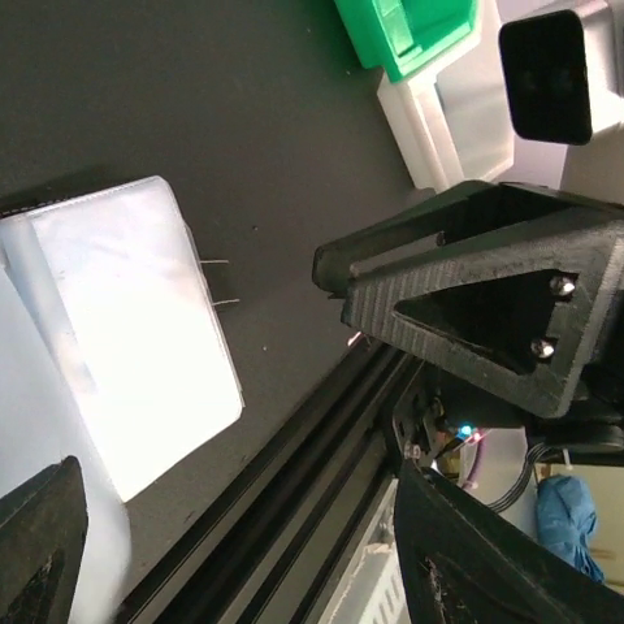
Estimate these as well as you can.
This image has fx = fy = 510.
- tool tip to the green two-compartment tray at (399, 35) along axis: 33.5 cm
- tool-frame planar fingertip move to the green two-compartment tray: 10.8 cm right and 9.6 cm up
